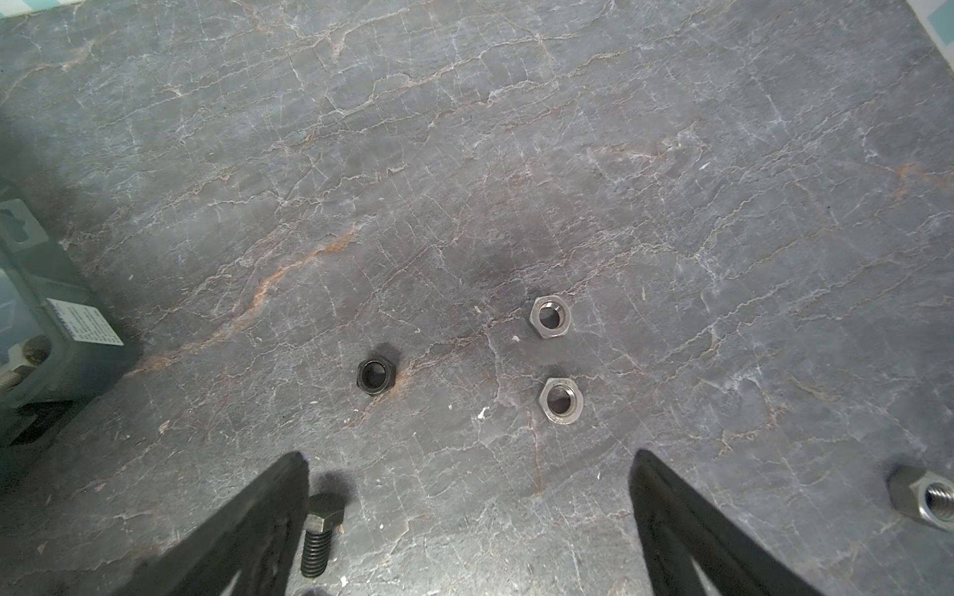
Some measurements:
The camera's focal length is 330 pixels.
### If the hex nut at (561, 406) shifted slightly right in the frame, would the horizontal distance between the hex nut at (561, 406) and the black screw at (326, 505) shrink?
A) no B) yes
A

### To give the black screw at (326, 505) more sideways clearance from the hex nut at (561, 406), which way should the black screw at (326, 505) be slid in the image, left or right?
A) right B) left
B

### Suppose a haze effect is added that grows stronger toward the top of the picture; which of the black screw at (326, 505) or the hex nut at (561, 406) looks hazier?
A) the black screw B) the hex nut
B

### Ranking the objects by how close they appear to the image's bottom edge, closest first, does the hex nut at (561, 406) rank above the black screw at (326, 505)?
A) no B) yes
A

